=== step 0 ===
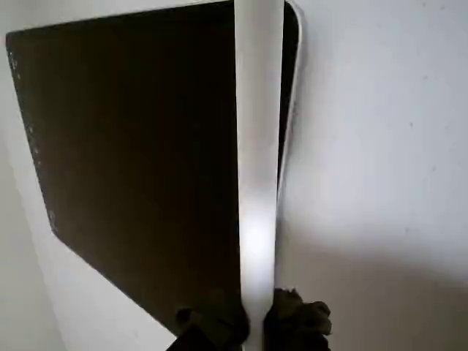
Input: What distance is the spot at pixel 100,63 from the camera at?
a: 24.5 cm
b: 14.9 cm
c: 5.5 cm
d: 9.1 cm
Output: b
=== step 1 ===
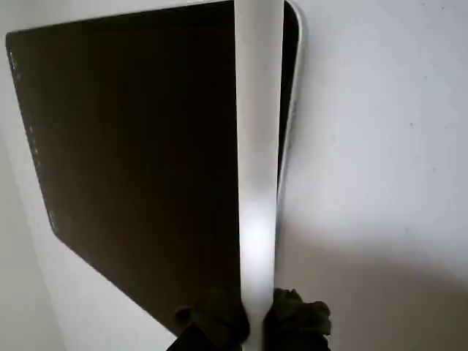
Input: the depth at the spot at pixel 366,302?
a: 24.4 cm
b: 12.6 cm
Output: b
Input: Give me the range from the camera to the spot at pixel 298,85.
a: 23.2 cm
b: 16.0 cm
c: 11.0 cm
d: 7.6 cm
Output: c
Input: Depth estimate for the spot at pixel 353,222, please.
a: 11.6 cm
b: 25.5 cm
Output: a
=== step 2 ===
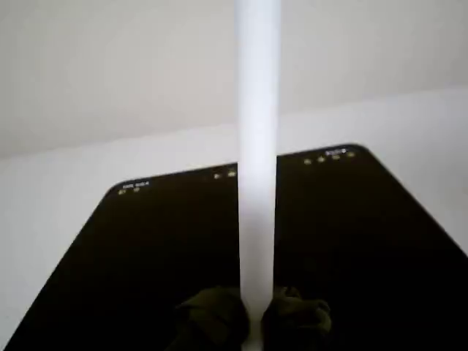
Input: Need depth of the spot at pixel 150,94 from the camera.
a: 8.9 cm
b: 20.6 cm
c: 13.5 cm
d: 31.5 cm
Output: d
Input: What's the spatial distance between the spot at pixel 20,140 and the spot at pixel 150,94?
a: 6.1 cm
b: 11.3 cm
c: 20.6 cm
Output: c
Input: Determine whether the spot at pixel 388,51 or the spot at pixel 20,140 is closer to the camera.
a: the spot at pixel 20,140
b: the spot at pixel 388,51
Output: b
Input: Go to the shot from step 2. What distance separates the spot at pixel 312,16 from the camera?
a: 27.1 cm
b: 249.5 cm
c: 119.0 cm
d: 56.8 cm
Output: a
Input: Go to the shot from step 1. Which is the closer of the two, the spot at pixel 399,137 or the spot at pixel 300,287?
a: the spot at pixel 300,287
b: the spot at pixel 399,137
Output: b
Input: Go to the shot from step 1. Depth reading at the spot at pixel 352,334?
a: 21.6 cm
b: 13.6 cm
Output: b
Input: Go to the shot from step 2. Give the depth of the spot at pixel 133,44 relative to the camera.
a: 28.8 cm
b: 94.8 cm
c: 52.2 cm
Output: a
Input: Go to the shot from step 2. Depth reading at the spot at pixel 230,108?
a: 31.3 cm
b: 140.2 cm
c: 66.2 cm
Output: a
